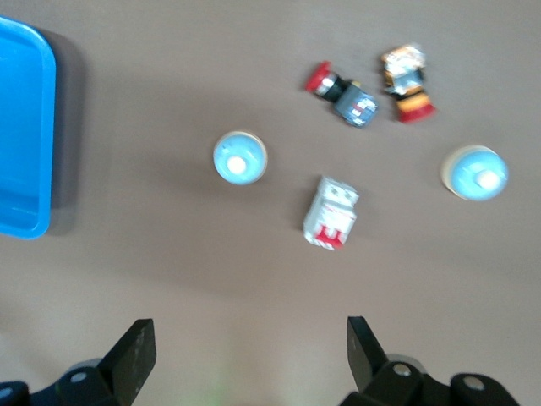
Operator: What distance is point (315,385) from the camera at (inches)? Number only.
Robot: 21.3
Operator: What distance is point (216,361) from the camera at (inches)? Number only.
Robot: 21.0
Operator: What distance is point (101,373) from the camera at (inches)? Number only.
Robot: 4.4
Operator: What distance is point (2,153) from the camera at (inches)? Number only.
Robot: 16.6
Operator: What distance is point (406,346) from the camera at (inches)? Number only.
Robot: 19.8
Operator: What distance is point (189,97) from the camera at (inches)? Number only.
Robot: 15.3
